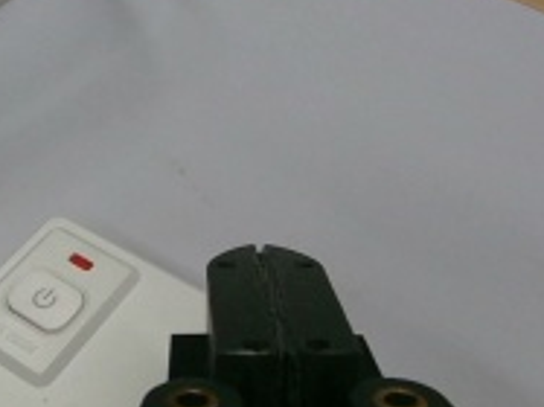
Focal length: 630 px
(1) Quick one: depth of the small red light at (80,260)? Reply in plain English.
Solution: It's 15.6 centimeters away.
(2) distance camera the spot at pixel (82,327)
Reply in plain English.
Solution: Roughly 14.4 centimeters from the viewpoint.
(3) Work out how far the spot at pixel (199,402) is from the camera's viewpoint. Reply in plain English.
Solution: 7.1 centimeters from the camera.
